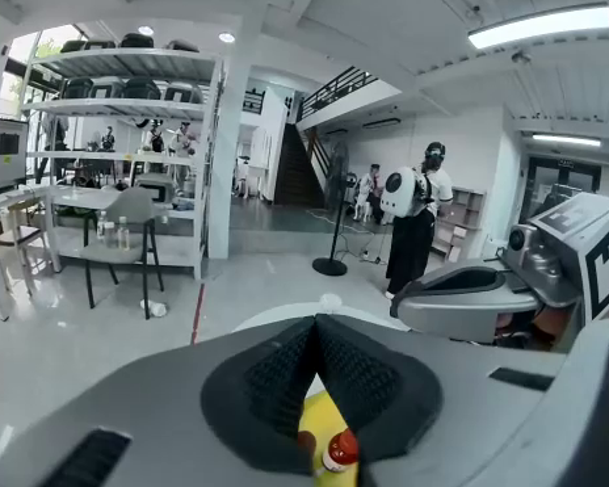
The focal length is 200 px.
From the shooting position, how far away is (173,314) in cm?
130.0

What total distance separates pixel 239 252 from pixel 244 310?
1085 millimetres

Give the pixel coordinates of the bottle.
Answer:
(339, 449)

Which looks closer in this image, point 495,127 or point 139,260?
point 139,260

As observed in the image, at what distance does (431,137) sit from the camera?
10.883 ft

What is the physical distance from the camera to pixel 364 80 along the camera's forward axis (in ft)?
12.09

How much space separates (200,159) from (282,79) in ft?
23.21

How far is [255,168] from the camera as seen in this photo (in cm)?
445.2

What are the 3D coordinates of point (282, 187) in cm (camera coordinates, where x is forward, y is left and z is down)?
(479.0, 55.3, -140.0)

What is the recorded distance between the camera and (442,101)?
2547 mm

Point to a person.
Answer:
[412,225]

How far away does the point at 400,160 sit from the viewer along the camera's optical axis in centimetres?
407.2

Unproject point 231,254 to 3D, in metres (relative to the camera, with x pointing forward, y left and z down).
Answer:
(2.384, 0.889, 0.139)

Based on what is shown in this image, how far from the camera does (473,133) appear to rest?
2.55 m

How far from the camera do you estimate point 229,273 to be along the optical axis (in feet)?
6.47

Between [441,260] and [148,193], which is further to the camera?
[441,260]

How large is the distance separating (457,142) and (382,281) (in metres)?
3.15

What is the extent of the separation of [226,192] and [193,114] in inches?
32.70

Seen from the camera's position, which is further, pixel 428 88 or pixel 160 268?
pixel 428 88
